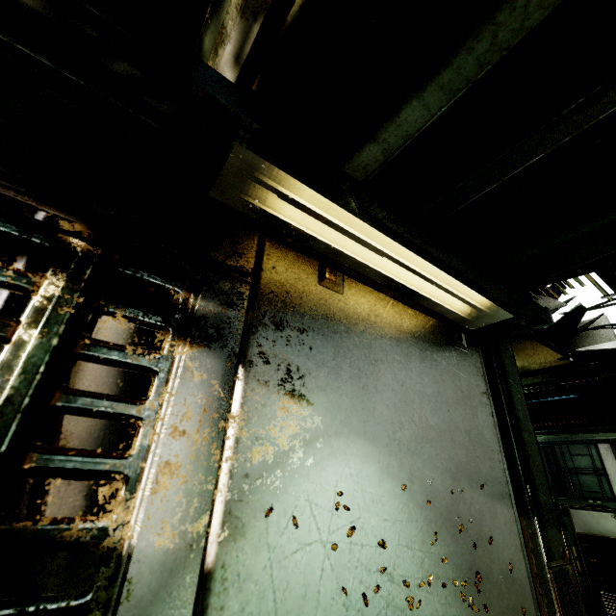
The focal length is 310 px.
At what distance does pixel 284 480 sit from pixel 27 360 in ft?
2.38

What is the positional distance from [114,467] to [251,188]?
35.6 inches

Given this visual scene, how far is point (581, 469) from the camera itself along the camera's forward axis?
365 inches

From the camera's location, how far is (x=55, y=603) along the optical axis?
0.58m

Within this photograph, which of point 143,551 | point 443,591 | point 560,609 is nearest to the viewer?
point 143,551

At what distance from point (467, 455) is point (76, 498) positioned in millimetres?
1548

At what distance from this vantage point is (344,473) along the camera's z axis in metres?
1.06

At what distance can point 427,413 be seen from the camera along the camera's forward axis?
144cm

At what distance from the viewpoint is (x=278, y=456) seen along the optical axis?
0.94 m

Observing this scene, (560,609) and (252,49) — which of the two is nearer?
(252,49)

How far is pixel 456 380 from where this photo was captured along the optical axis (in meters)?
1.68

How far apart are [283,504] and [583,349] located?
4.25 m

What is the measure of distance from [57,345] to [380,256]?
1.18 meters

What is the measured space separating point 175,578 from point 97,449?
334 mm

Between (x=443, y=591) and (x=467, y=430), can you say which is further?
(x=467, y=430)

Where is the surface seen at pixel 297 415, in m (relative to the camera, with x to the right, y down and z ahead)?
(-0.03, 0.36, 1.03)

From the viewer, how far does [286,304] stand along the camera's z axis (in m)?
1.18

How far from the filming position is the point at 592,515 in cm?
878

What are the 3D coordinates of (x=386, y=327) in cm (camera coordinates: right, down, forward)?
(38, 10, 149)

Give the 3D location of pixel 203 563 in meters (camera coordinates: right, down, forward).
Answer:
(-0.25, 0.61, 0.74)

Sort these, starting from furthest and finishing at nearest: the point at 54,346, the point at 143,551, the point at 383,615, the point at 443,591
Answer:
the point at 443,591
the point at 383,615
the point at 54,346
the point at 143,551

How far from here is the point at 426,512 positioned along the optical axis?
3.97ft
